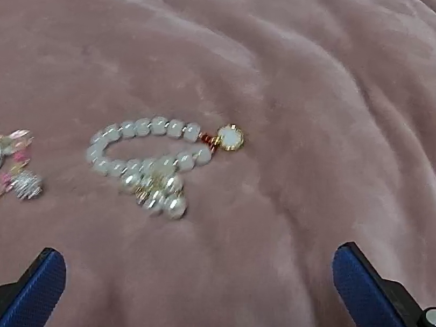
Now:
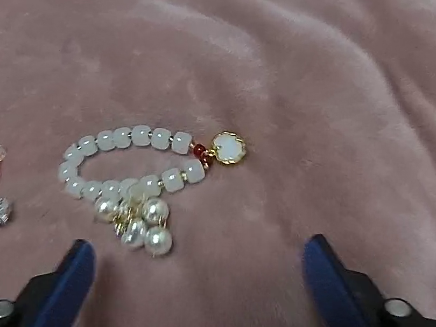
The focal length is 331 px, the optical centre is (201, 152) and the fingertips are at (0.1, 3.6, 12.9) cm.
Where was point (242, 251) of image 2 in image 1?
[241, 215]
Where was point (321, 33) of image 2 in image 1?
[307, 49]
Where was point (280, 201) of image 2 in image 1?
[271, 178]
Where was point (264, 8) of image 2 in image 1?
[262, 27]
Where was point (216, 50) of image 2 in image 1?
[221, 60]
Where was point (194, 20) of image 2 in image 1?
[201, 33]
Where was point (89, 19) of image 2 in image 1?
[107, 27]
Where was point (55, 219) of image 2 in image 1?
[84, 192]
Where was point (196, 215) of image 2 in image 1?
[204, 187]
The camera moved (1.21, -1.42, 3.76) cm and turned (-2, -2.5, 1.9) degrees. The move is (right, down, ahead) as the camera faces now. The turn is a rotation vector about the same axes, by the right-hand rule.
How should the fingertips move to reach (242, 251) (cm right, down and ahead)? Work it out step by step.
In image 1: (241, 215)
Lens distortion: small
Without the rotation = (241, 215) rotated by (2, 2.5, -1.9) degrees = (257, 202)
Parallax in y = 202 − 251 = -49 px
Pixels from centre = 202 − 152 = 50 px
Depth = (focal length × move down − pixels from centre × move ahead) / parallax = (331 × (-1.42) − 50 × 3.76) / (-49) = (-470.02 − 188) / (-49) = -658.02 / (-49) = 13.4 cm
Right of the camera ≈ 1.7 cm
Down from the camera ≈ 4.2 cm
Offset = (right, down, depth) − fingertips = (1.7, 4.2, 13.4) − (0.1, 3.6, 12.9) = (1.6, 0.6, 0.5) cm
Between the fingers? yes
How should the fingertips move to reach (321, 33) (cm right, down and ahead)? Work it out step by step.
In image 1: (307, 49)
Lens distortion: too large to triangulate
Estimated depth ≈ 17.3 cm
Right of the camera ≈ 6.9 cm
Down from the camera ≈ -6.8 cm
Offset = (right, down, depth) − fingertips = (6.9, -6.8, 17.3) − (0.1, 3.6, 12.9) = (6.8, -10.4, 4.4) cm
Between the fingers? no
